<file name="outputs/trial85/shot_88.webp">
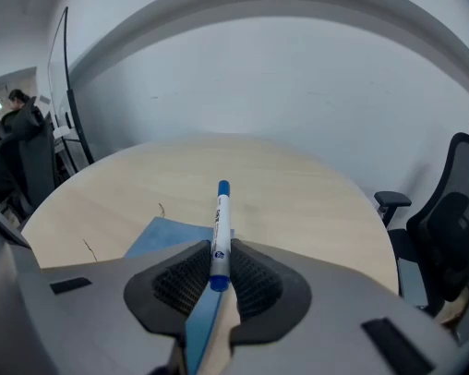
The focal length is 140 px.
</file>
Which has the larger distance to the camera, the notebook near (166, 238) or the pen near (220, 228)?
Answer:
The notebook
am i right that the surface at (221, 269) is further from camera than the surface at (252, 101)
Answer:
No
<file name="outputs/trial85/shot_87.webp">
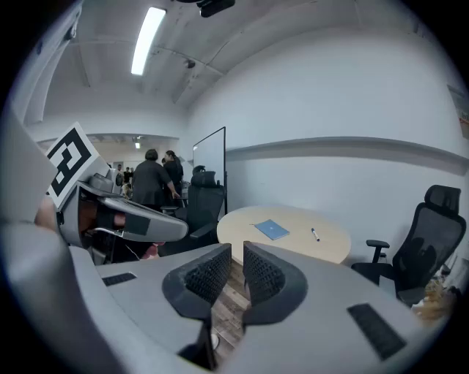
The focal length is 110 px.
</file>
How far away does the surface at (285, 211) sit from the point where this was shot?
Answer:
Approx. 110.7 cm
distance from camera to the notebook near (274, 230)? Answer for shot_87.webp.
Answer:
Approx. 73.3 cm
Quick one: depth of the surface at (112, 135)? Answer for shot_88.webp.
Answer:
Approx. 102.0 cm
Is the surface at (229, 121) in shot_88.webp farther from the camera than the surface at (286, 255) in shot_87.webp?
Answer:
Yes
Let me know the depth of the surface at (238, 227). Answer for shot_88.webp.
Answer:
Approx. 23.3 cm
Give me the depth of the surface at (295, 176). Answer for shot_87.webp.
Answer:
Approx. 121.7 cm
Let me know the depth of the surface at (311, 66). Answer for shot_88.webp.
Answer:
Approx. 46.0 cm
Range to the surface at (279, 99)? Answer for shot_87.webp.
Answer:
Approx. 109.5 cm
